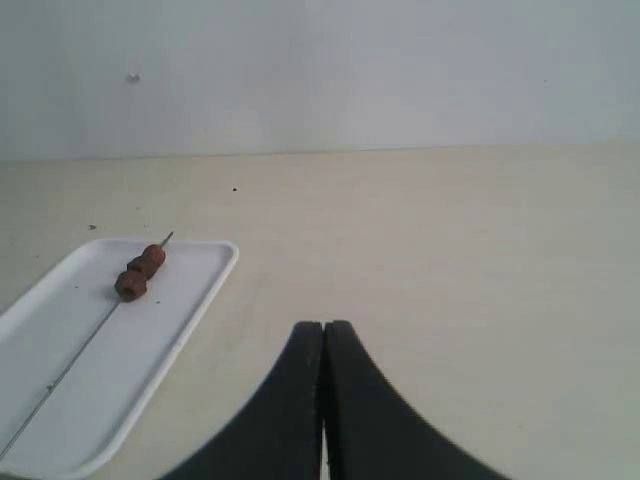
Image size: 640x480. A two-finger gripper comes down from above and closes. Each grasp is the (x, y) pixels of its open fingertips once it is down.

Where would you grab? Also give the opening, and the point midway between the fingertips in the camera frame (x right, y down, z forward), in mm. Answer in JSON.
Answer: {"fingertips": [[111, 279], [169, 280]], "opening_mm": 61, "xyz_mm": [-171, 57, 475]}

